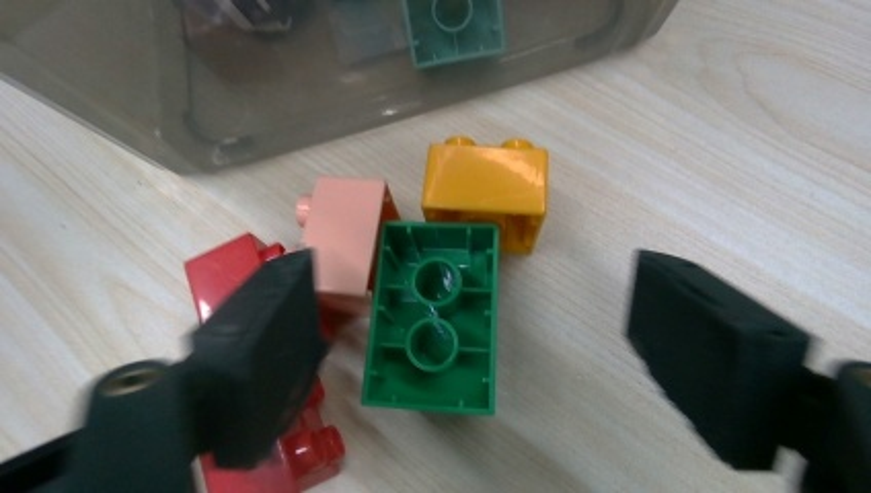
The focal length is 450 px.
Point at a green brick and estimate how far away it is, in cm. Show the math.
Position in the image: (430, 358)
Edge pixels: (428, 410), (435, 223)
Size in the image = √((435 - 428)² + (410 - 223)²) = 187 px
True size ≈ 4.7 cm
Distance from the camera = focal length · true size / size in the image = 450 · 4.7 / 187 = 11.3 cm
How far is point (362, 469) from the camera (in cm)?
12.4
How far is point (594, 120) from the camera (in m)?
0.155
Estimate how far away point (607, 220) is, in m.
0.142
